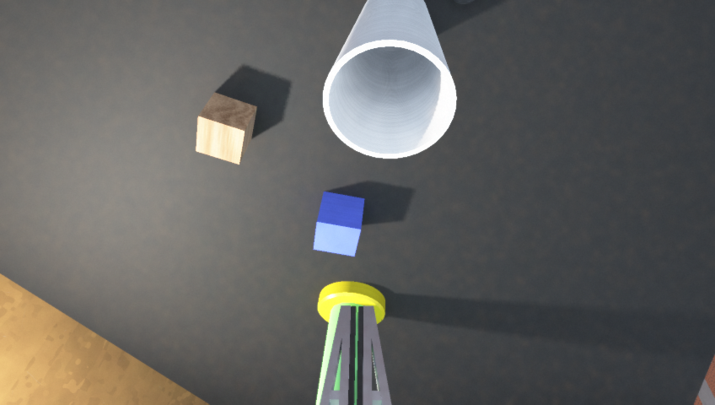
- Estimate how far from the lens the cup @ <390, 82> is.
- about 10.7 inches
- Which one's nearer, the spot at pixel <137, 391> or the cube @ <339, 224>?
- the cube @ <339, 224>
- Please tell me the depth of the spot at pixel <89, 15> as seen from the camera.
- about 12.0 inches
- From where this photo was taken, how far away is the spot at pixel <491, 105>?
- about 12.8 inches
- Tell me the distance from the viewpoint to the spot at pixel <295, 226>.
- about 17.8 inches
- does the spot at pixel <588, 99> exceed 6 inches in distance from the camera
- yep
- How much distance lies between the cup @ <390, 82> and the cube @ <339, 224>, point to point?
- about 6.1 inches
- Give the depth of the spot at pixel <671, 321> relative to the camera.
- about 20.2 inches
